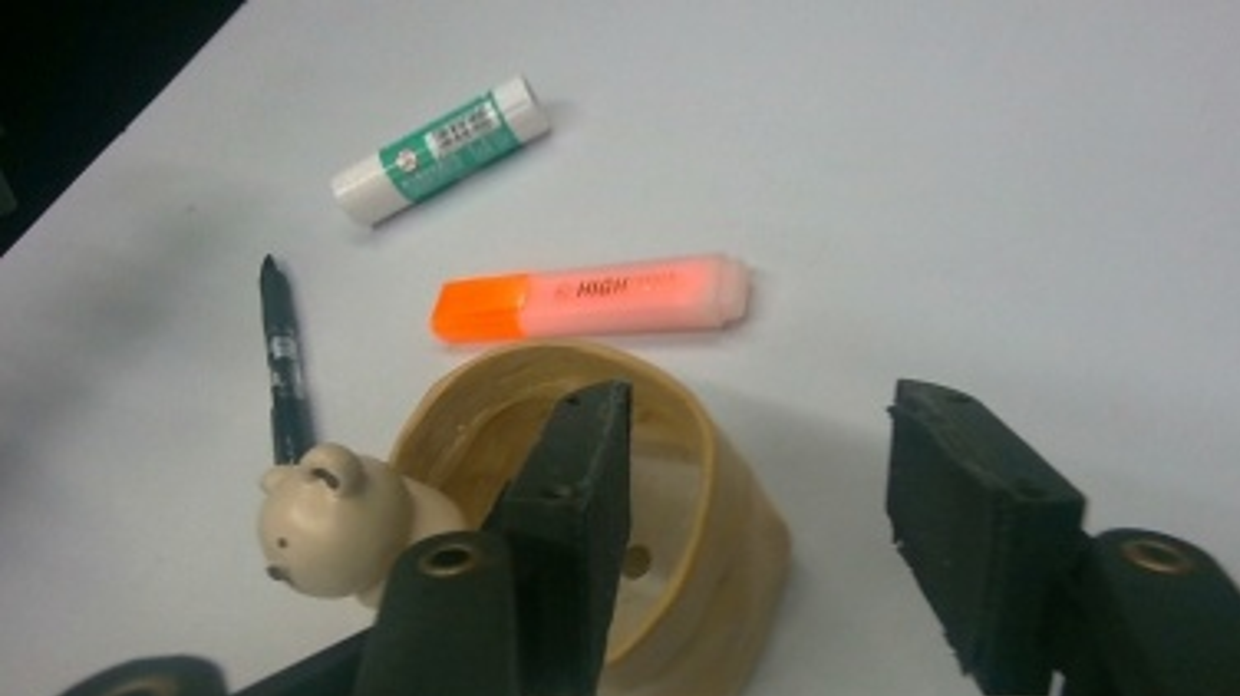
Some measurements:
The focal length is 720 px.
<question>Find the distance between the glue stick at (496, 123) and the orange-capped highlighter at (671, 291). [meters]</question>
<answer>About 0.131 metres apart.</answer>
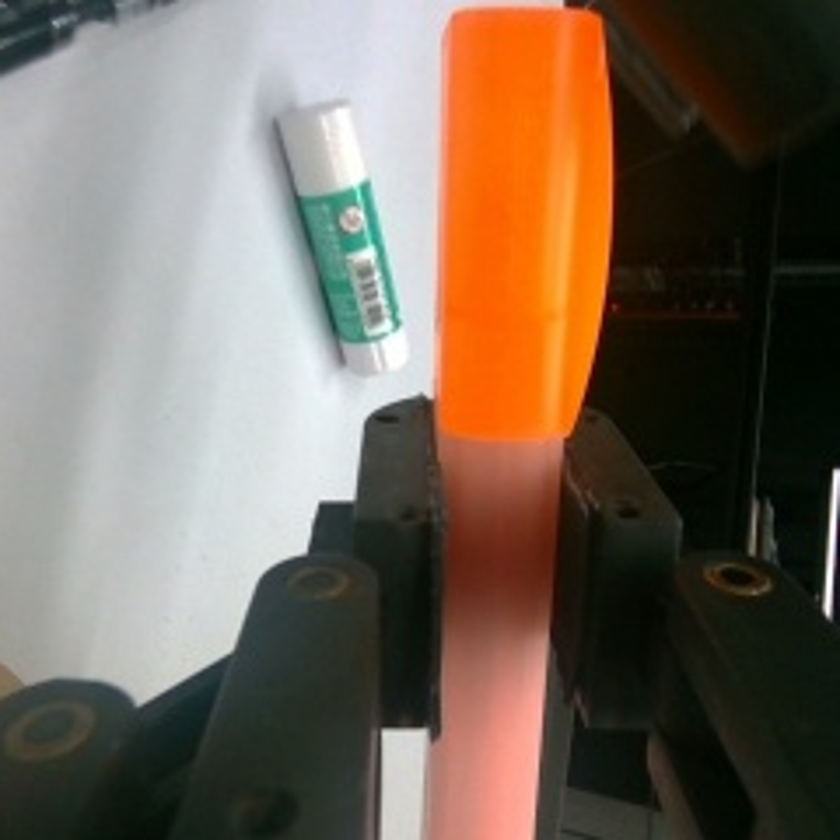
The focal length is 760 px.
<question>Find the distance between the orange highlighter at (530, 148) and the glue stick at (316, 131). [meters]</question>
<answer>About 0.185 metres apart.</answer>
